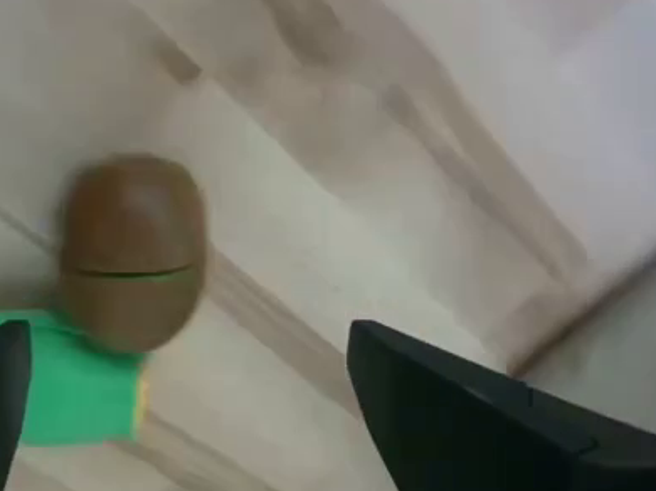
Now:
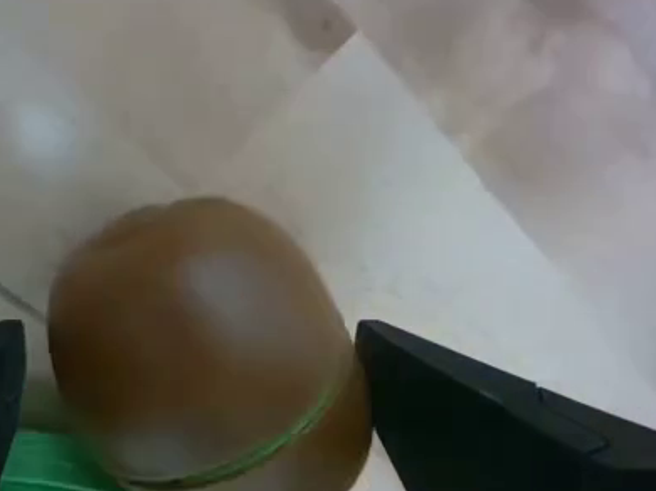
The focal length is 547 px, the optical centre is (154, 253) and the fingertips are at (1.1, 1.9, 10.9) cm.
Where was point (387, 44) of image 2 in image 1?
[228, 83]
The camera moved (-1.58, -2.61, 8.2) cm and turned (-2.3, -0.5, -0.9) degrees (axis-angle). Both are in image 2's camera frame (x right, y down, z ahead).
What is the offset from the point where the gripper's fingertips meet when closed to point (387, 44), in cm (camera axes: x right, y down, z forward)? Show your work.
Same point in image 1: (228, 83)
Lens distortion: small
Corrected for the turn = (228, 83) rotated by (2.3, 0.5, 0.9) degrees = (237, 60)
Disparity in x = 237 - 387 = -150 px
Pixels from centre = 237 - 154 = 83 px
Depth = (focal length * move right - pixels from centre * move ahead) / disparity = (547 * (-1.58) - 83 * 8.2) / (-150) = (-864.26 - 680.6) / (-150) = -1544.86 / (-150) = 10.3 cm
Right of the camera = (x - centre x) * depth / focal length = (387 - 154) * 10.3 / 547 = 4.4 cm
Down from the camera = (y - centre y) * depth / focal length = (44 - 253) * 10.3 / 547 = -3.9 cm
Offset = (right, down, depth) - fingertips = (4.4, -3.9, 10.3) - (1.1, 1.9, 10.9) = (3.3, -5.8, -0.6) cm
Between the fingers? no
